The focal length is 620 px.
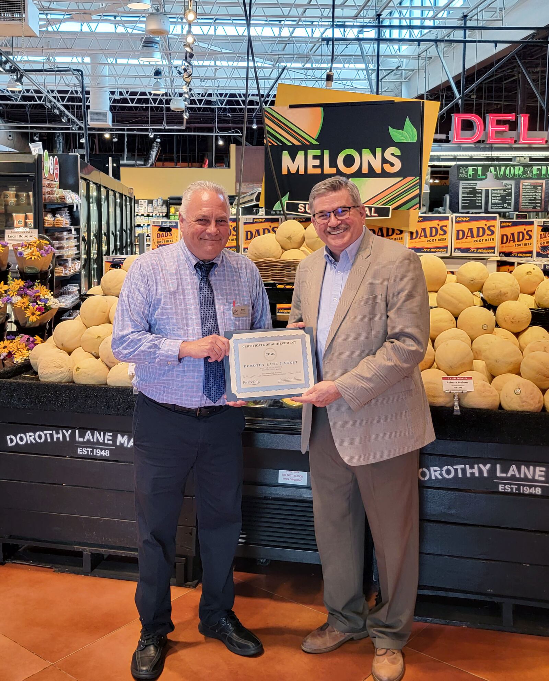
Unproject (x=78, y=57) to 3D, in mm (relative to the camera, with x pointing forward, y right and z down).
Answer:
(15922, -5039, -7252)

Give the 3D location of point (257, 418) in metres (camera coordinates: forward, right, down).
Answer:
(2.90, -0.08, 0.36)

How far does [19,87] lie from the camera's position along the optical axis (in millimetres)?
13008

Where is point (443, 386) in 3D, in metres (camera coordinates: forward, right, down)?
(2.63, 0.72, 0.19)

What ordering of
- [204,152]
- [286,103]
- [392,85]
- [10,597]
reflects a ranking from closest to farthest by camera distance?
[10,597] → [286,103] → [392,85] → [204,152]

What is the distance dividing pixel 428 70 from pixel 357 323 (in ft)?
48.7

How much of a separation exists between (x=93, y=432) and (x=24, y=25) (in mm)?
6553

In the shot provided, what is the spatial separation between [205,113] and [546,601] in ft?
71.6

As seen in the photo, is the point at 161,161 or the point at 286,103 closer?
the point at 286,103

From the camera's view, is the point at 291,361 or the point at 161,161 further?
the point at 161,161

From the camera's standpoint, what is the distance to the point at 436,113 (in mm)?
3539

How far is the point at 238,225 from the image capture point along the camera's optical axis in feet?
11.4

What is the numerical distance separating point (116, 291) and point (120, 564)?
144 cm

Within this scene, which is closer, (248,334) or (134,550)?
(248,334)

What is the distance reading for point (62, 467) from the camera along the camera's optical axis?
302cm

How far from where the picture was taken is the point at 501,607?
2.83m

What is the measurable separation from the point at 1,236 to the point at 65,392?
5.80m

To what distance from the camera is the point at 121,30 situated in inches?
554

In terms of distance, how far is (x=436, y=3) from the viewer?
11.7 meters

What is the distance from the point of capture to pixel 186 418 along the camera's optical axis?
2307 millimetres

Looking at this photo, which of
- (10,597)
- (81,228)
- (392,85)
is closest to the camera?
(10,597)

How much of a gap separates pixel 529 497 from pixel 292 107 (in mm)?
2407

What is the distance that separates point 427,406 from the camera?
2359 millimetres
